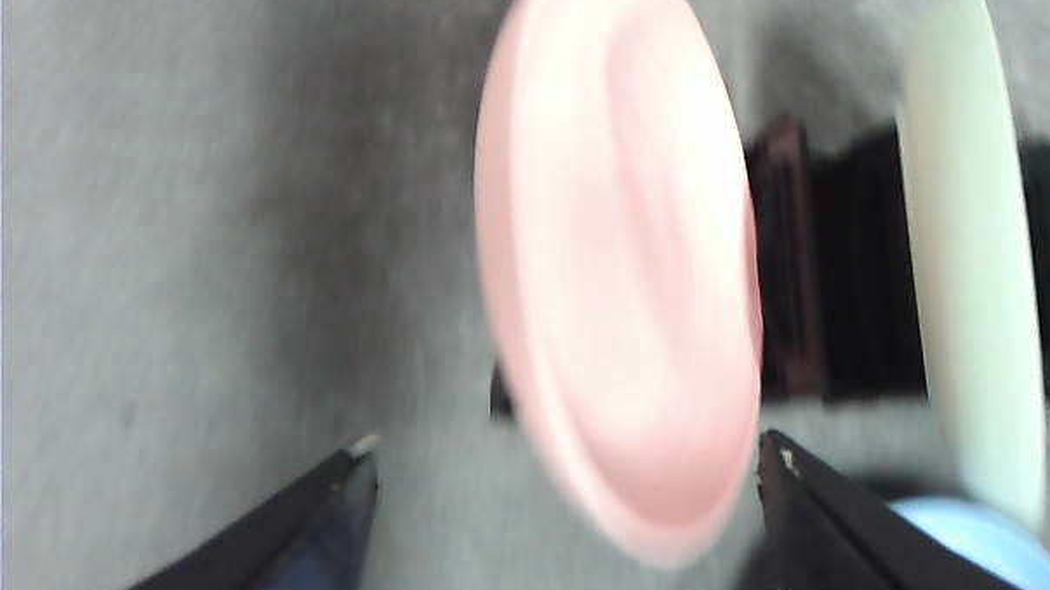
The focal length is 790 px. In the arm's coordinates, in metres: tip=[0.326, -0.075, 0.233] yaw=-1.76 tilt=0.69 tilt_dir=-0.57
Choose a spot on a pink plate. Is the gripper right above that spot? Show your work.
Pink plate: pixel (616, 214)
Going straight down, the gripper lands at: (419, 478)
Gap right in the picture ~ 0.052 m
Gap up in the picture ~ 0.085 m
Picture right, in the arm's axes = (cos(yaw), sin(yaw)) = (cos(-1.76), sin(-1.76)) = (-0.188, -0.982)
Picture up, in the arm's axes = (-sin(yaw), cos(yaw)) = (0.982, -0.188)
Move = gap right * picture right + gap up * picture up = 0.052 * (-0.188, -0.982) + 0.085 * (0.982, -0.188) = (0.074, -0.067) m
Goal = tip + move = (0.326, -0.075) + (0.074, -0.067) = (0.400, -0.142) m
Distance to move = sqrt(0.074**2 + (-0.067)**2) = 0.100 m
Lined up (within 0.02 m)? 0.100 >= 0.02, so no
